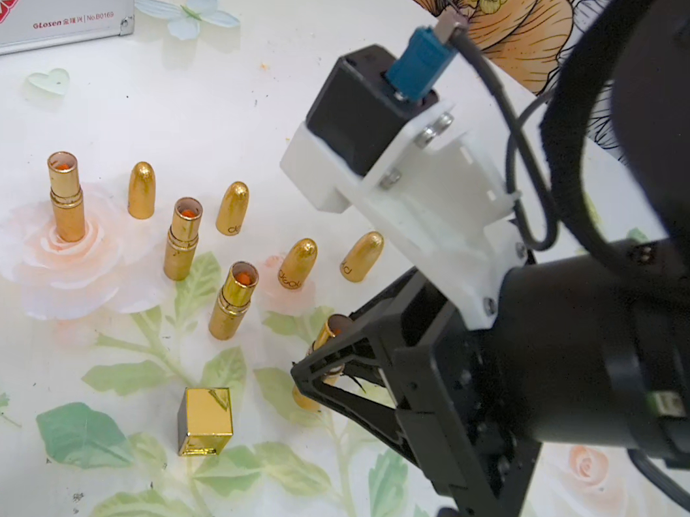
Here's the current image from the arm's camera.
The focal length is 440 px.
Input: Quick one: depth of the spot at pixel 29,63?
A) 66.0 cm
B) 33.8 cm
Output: B
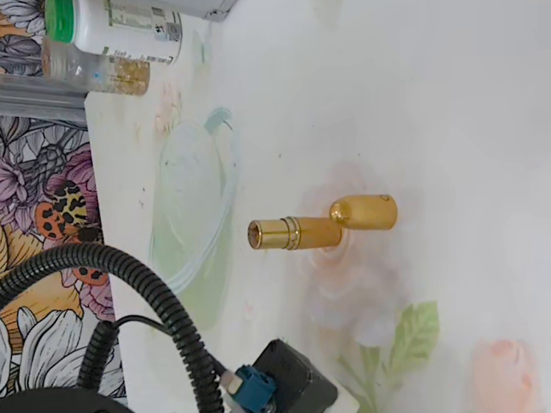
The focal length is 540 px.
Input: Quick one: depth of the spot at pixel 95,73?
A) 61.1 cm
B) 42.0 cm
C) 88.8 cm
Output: A
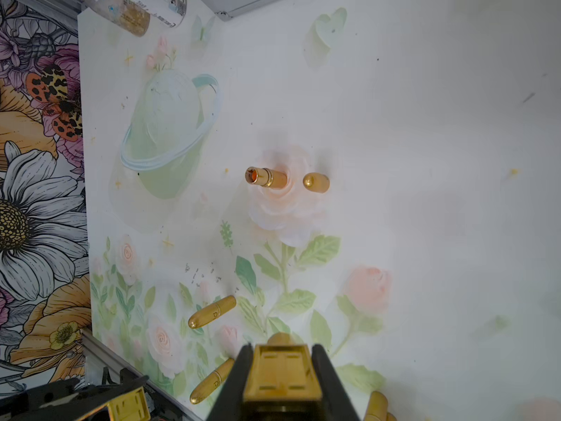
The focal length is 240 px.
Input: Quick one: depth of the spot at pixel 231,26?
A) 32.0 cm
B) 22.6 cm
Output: A
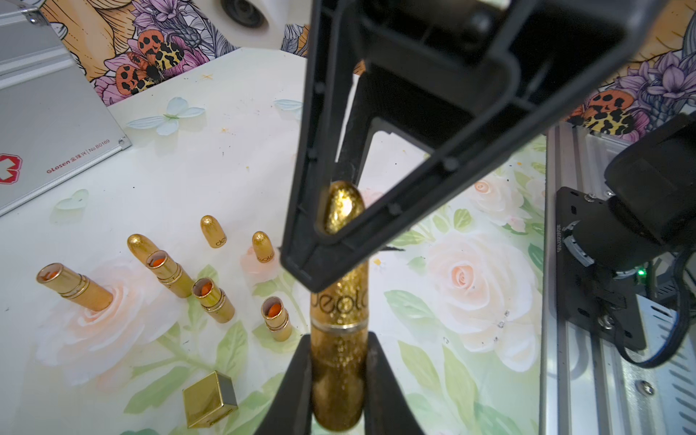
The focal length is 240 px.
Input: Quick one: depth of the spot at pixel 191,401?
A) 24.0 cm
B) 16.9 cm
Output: B
